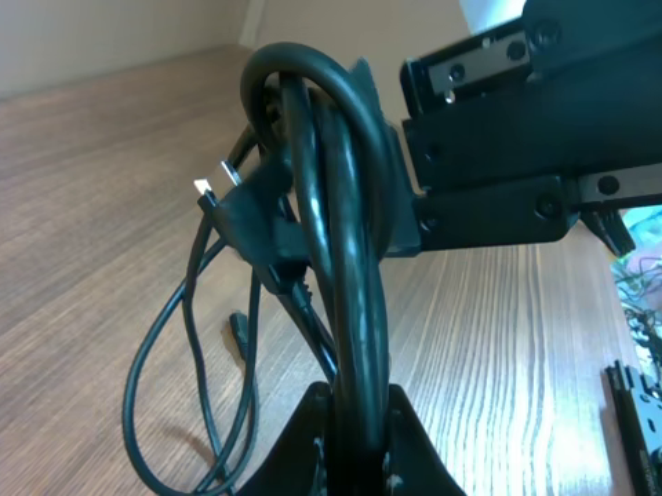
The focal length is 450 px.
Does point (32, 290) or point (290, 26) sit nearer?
point (32, 290)

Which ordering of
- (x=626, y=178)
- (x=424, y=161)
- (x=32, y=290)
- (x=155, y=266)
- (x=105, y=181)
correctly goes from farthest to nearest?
(x=105, y=181)
(x=155, y=266)
(x=32, y=290)
(x=424, y=161)
(x=626, y=178)

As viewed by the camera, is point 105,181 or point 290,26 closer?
point 105,181

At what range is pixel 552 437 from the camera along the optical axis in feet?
1.304

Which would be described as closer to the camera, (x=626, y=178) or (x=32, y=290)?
(x=626, y=178)

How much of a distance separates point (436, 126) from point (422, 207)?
0.091 feet

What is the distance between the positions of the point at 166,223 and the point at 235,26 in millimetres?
560

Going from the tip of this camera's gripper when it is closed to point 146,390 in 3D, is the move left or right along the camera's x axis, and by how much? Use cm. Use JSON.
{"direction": "left", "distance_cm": 12.9}

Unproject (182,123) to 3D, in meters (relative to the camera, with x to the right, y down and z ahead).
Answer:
(-0.189, -0.160, 0.584)

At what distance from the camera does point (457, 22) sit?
0.727 metres

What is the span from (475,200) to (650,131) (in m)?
0.051

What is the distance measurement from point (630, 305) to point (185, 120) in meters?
2.562

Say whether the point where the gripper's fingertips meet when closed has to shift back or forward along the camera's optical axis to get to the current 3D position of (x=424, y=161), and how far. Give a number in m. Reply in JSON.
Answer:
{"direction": "forward", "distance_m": 0.057}

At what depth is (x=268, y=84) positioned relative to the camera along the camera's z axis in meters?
0.097

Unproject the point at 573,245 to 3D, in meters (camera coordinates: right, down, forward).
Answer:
(0.409, -0.004, 0.727)

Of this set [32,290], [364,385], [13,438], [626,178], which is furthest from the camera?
[32,290]

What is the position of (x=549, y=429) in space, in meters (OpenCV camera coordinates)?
(0.205, 0.170, 0.403)

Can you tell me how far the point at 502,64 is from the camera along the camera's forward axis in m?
0.132

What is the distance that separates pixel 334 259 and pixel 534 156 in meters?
0.082

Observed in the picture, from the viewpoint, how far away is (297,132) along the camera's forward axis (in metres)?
0.086

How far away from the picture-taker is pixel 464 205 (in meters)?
0.145

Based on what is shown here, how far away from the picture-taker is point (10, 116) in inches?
18.78

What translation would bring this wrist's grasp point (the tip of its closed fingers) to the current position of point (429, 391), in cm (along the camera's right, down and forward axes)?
(8.3, 9.4, 29.5)

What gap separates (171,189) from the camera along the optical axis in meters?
0.478

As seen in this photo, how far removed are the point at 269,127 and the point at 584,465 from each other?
1.413 feet

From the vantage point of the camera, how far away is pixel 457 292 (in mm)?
514

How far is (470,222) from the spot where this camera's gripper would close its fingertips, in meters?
0.078
